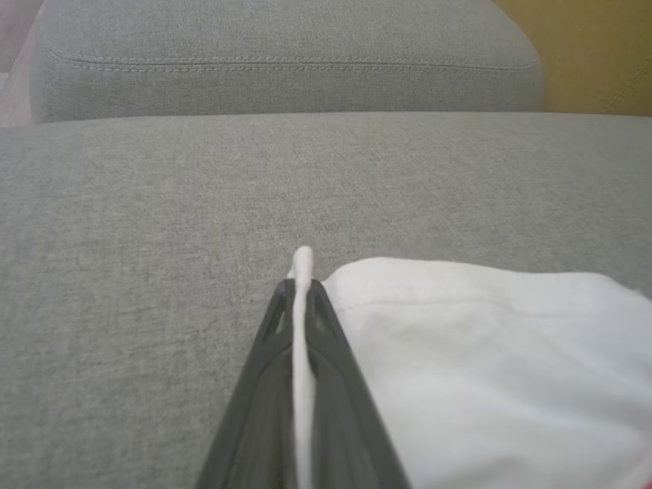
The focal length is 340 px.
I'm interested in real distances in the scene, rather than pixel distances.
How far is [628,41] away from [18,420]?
57.3 centimetres

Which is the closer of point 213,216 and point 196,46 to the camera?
point 213,216

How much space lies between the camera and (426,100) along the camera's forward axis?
1.181 feet

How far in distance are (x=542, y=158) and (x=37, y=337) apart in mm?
228

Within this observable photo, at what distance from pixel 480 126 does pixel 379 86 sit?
0.16m

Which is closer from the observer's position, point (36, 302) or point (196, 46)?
point (36, 302)

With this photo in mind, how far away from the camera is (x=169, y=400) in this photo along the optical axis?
8.3 centimetres

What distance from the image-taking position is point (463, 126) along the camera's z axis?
19.8 cm

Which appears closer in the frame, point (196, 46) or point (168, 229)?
point (168, 229)

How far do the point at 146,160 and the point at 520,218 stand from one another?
0.16 meters

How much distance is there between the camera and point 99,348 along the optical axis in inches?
3.43

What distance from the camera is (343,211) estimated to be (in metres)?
0.13

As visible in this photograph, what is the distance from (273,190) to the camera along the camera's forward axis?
0.14 meters

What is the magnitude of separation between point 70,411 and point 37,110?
297 millimetres

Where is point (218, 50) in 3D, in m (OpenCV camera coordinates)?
(-0.090, -0.162, 0.279)

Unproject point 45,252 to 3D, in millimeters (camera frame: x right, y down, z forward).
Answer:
(-94, 2, 104)

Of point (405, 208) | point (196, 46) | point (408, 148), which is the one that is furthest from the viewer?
point (196, 46)

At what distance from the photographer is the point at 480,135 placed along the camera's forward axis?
0.632ft

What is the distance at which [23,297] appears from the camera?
0.09 meters

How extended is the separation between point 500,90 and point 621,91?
0.15 m

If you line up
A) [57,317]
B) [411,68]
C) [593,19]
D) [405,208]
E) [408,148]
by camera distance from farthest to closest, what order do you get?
[593,19], [411,68], [408,148], [405,208], [57,317]

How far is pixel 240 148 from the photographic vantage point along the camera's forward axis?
15.4 centimetres

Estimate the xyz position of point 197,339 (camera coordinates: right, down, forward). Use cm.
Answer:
(-3.7, 2.8, 9.4)
